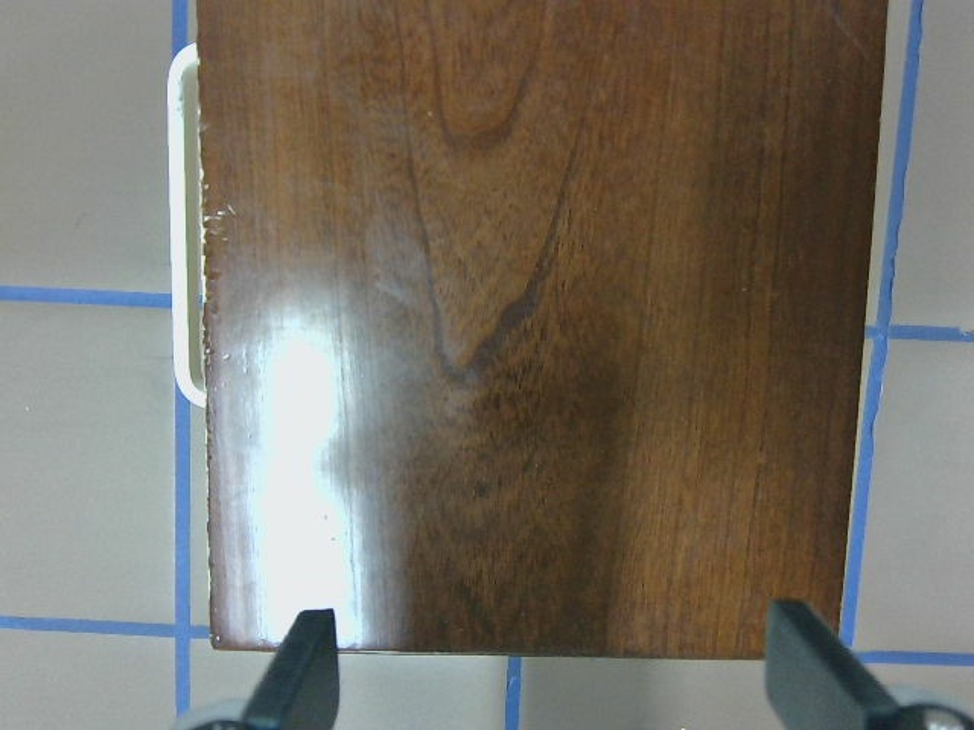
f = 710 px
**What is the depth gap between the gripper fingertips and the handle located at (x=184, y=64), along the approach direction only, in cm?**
approximately 18.0 centimeters

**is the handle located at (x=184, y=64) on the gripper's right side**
no

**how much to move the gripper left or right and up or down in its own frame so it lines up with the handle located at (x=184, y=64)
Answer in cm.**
left: 15.3 centimeters, then up: 17.6 centimeters

